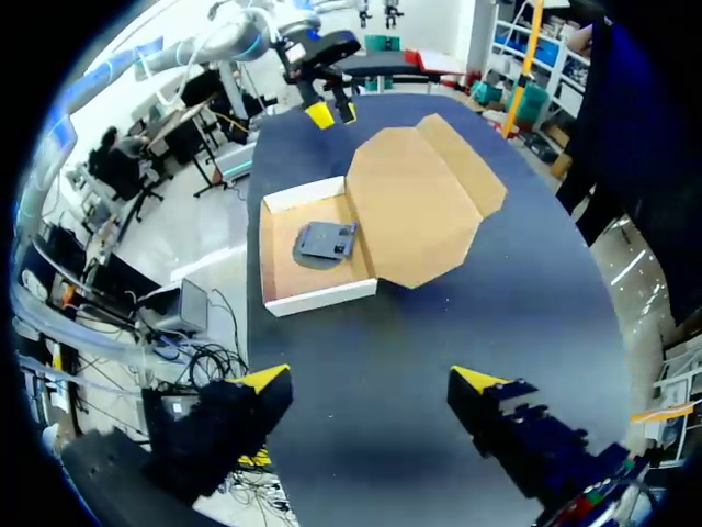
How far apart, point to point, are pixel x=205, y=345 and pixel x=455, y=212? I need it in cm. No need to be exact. 118 centimetres
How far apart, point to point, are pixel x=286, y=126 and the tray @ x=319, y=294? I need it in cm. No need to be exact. 56 centimetres
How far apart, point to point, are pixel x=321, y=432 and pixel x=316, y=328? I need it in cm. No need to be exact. 14 centimetres
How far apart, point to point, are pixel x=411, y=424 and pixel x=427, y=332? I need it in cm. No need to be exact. 12 centimetres
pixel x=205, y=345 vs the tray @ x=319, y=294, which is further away Pixel x=205, y=345
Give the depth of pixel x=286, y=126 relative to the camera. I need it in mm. 527 millimetres
